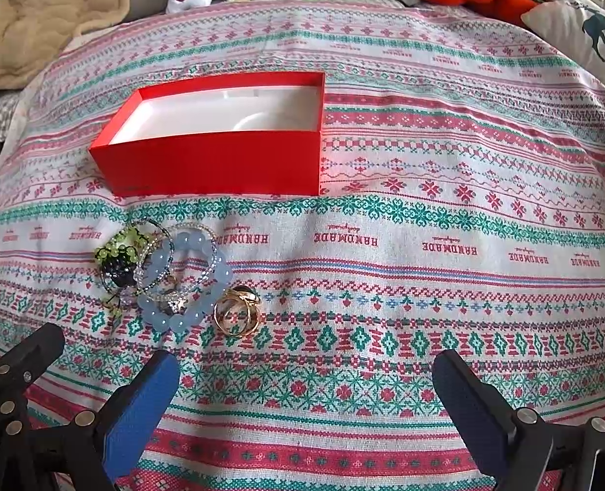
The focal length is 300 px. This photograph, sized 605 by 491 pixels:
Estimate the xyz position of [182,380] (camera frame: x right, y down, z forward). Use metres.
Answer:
(-0.067, 0.074, 0.145)

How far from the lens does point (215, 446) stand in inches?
4.63

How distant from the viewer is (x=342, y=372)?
0.450 ft

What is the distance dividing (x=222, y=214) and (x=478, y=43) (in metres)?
0.462

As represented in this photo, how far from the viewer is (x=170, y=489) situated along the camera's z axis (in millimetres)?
105

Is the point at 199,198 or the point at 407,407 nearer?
the point at 407,407

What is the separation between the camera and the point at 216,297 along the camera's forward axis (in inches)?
7.06

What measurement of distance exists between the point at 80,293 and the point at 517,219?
1.123 ft

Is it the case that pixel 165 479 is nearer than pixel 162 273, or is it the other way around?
pixel 165 479

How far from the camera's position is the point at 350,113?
27.2cm

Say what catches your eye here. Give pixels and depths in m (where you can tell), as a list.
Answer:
- bracelets (172, 269)
- bed (416, 240): 0.190 m
- red box (221, 167): 0.200 m

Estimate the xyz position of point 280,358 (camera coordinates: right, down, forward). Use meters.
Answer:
(-0.011, 0.058, 0.147)

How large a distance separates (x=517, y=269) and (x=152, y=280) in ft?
0.843

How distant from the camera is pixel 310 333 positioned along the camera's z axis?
16.1 cm

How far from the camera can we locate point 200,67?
31.7 centimetres

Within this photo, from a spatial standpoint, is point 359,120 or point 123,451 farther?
point 359,120

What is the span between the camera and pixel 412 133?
0.254 meters

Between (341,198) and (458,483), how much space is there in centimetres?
19.1
